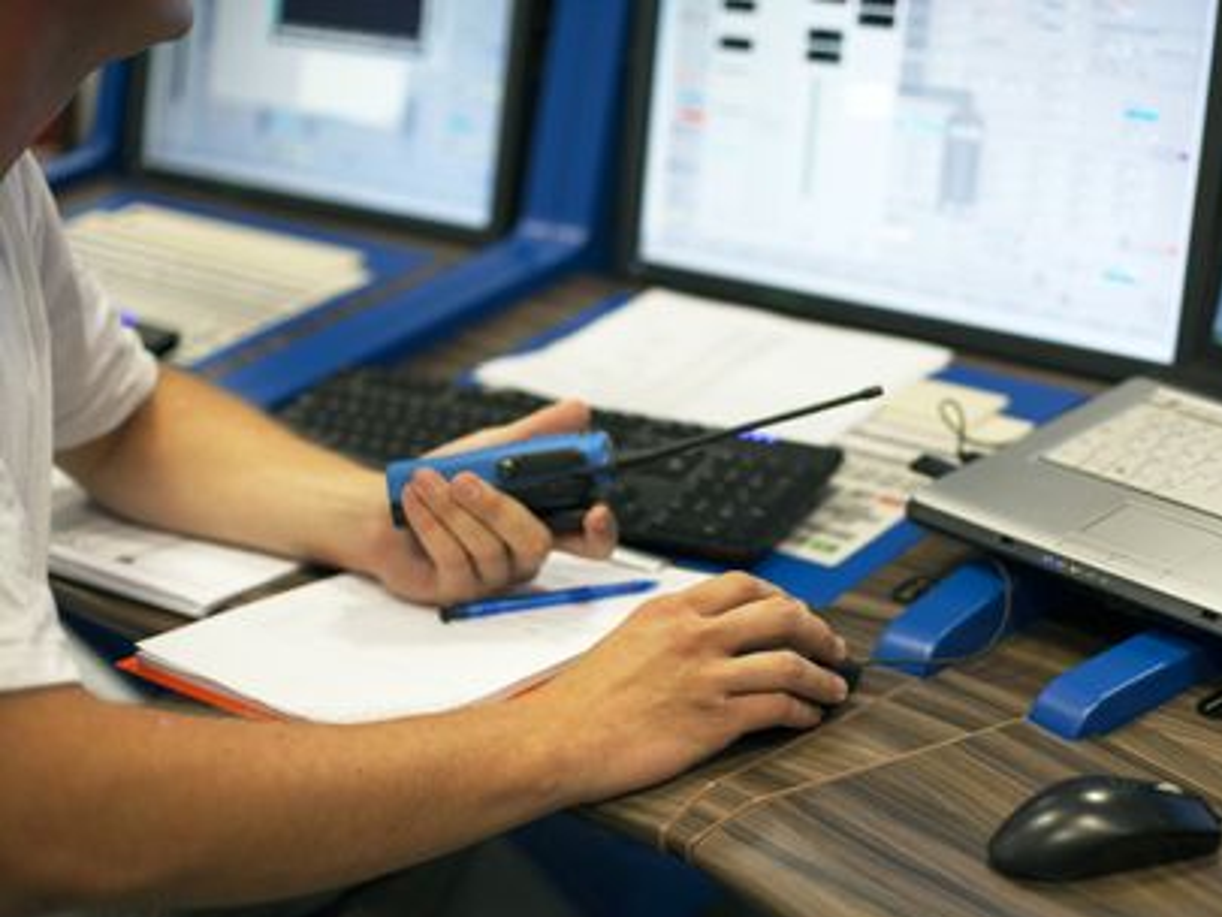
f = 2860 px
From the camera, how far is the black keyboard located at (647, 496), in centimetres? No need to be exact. Somewhere near 159 cm.
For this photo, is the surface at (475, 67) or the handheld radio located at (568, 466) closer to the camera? The handheld radio located at (568, 466) sits closer.
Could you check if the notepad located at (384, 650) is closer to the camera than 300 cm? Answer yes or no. Yes.
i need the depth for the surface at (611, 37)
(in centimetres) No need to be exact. Roughly 196 cm from the viewpoint.
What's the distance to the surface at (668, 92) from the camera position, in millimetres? Somewhere near 1914 mm.
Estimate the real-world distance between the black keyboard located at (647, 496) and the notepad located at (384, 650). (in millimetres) About 205 mm.
